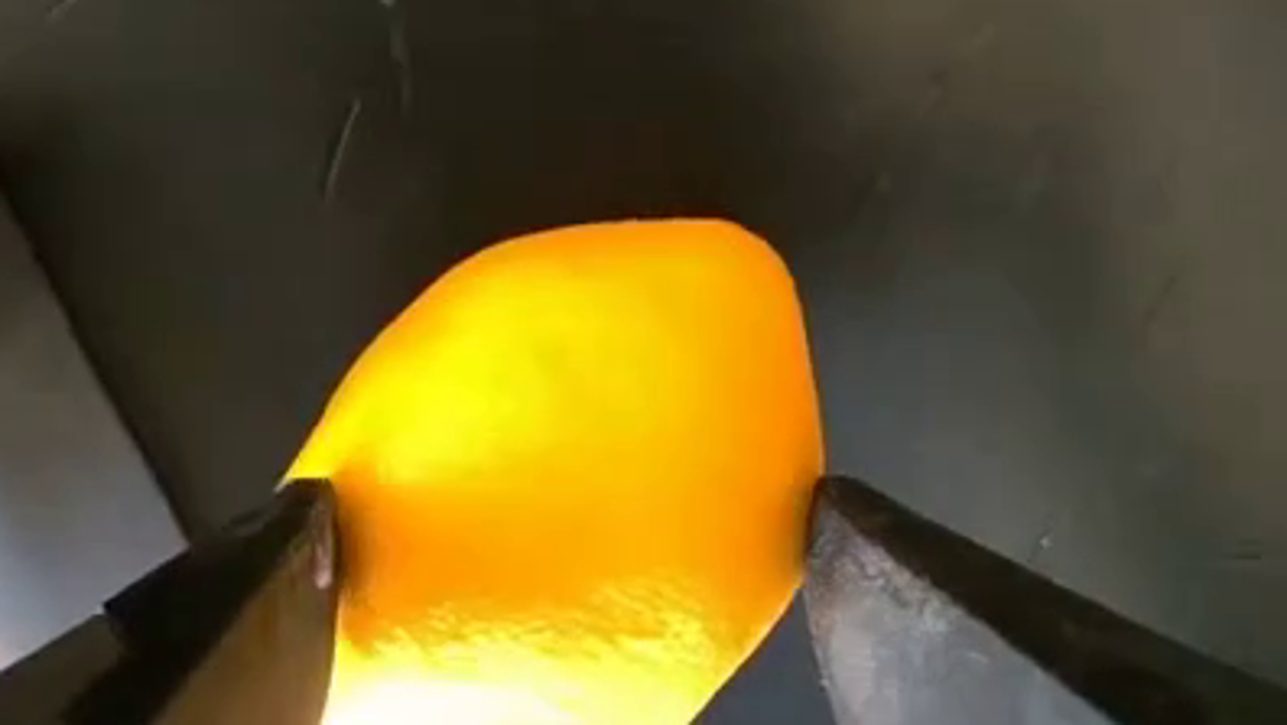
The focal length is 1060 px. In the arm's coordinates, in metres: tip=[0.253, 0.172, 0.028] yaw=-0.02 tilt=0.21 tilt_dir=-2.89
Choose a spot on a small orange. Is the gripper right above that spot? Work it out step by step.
Small orange: at (560, 505)
Where the gripper would land: (585, 534)
Gap right in the picture ≈ -0.001 m
Gap up in the picture ≈ 0.010 m
Picture right, in the arm's axes = (cos(yaw), sin(yaw)) = (cos(-0.02), sin(-0.02)) = (1.000, -0.020)
Picture up, in the arm's axes = (-sin(yaw), cos(yaw)) = (0.020, 1.000)
Move = gap right × picture right + gap up × picture up = -0.001 × (1.000, -0.020) + 0.010 × (0.020, 1.000) = (-0.001, 0.010) m
Target = tip + move = (0.253, 0.172) + (-0.001, 0.010) = (0.252, 0.182) m
Distance to move = √((-0.001)² + 0.010²) = 0.010 m
Lined up (within 0.02 m)? 0.010 < 0.02, so yes
